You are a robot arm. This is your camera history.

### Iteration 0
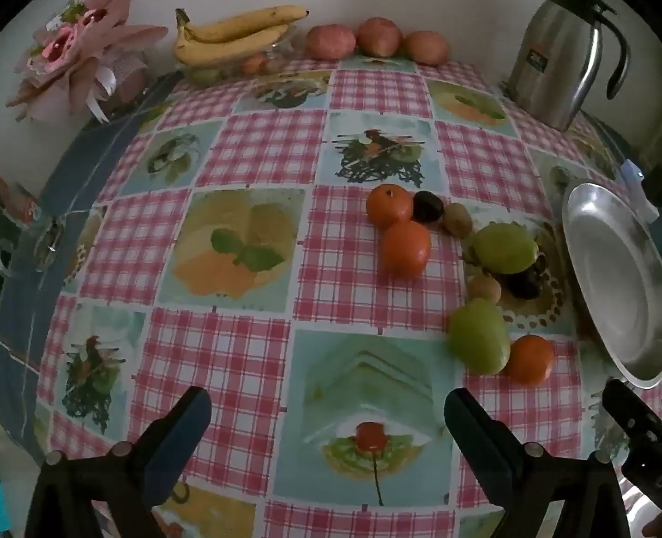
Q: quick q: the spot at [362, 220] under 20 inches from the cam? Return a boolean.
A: true
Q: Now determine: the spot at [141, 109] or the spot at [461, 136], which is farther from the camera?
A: the spot at [141, 109]
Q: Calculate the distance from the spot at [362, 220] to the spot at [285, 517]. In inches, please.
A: 8.9 inches
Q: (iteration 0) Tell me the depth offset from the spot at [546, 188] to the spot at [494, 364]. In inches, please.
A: -3.9 inches

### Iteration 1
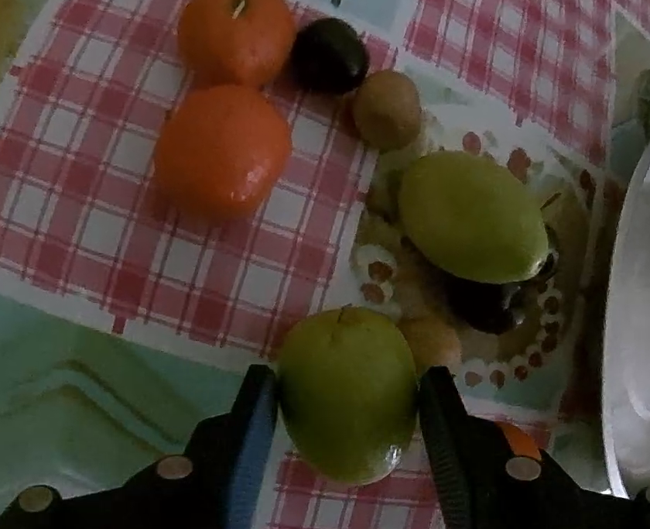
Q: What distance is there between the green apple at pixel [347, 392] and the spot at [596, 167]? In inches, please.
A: 6.9 inches
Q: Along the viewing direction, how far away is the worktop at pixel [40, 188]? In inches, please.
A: 5.0 inches
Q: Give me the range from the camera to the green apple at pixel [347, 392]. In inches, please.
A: 4.5 inches
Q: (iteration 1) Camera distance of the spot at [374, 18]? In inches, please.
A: 6.5 inches
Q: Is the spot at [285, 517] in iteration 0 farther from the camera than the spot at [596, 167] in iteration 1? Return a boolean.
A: false
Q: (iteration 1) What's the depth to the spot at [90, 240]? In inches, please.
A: 5.2 inches
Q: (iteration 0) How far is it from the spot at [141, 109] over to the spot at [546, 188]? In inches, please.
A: 24.3 inches
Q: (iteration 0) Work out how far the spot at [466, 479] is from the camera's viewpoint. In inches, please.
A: 5.2 inches
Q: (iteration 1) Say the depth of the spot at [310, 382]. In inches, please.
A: 4.6 inches
